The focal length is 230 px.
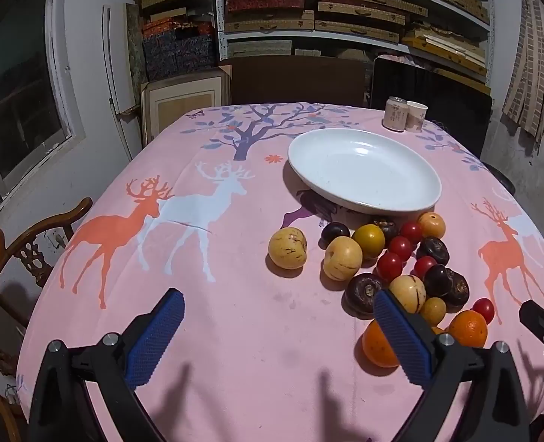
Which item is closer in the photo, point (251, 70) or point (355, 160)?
point (355, 160)

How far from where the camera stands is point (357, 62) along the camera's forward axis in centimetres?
108.6

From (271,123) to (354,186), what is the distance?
1.081ft

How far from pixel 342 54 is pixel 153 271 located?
61.00 inches

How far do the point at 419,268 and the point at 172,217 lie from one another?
12.10 inches

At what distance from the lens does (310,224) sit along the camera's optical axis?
28.0 cm

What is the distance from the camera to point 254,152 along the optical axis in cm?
42.4

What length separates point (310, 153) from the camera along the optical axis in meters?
0.388

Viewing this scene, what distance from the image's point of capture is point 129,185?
1.125 ft

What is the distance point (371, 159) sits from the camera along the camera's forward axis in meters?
0.394

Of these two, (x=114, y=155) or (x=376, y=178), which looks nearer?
(x=376, y=178)

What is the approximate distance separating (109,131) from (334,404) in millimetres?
1619

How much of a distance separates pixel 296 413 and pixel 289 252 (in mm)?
143

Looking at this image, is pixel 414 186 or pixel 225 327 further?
pixel 414 186

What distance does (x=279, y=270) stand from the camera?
23.3cm

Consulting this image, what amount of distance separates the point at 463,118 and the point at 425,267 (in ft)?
5.300

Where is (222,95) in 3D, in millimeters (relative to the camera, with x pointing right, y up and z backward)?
(-308, 770, -1246)

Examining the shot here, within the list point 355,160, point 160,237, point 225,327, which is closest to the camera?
point 225,327

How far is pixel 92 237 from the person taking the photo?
0.254 meters

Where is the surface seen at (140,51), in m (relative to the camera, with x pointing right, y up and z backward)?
(-0.951, 1.219, -1.114)

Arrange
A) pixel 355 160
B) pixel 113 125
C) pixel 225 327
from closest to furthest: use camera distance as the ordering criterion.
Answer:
pixel 225 327
pixel 355 160
pixel 113 125

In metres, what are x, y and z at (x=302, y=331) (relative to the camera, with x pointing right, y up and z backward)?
(0.026, -0.096, -0.183)

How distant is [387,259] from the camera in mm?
207
